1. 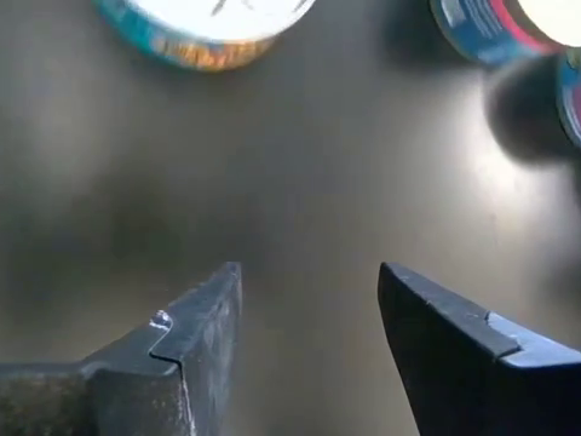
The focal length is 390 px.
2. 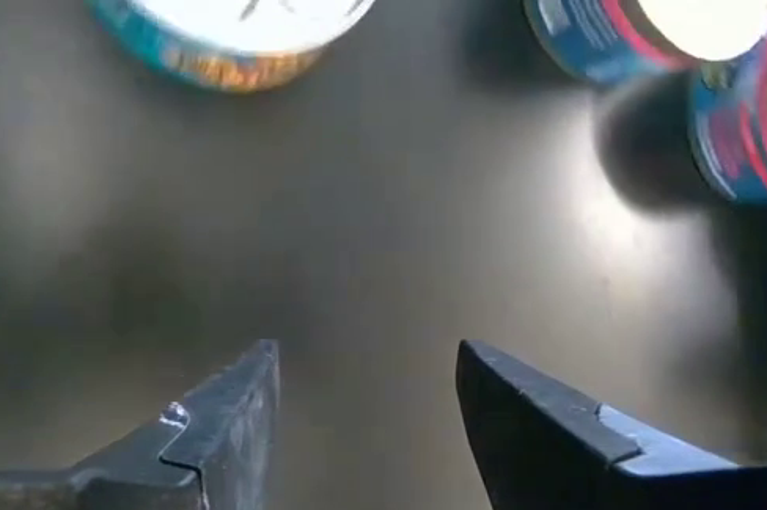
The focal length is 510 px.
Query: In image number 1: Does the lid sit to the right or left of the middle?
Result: Right.
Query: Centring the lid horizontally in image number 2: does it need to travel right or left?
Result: Left.
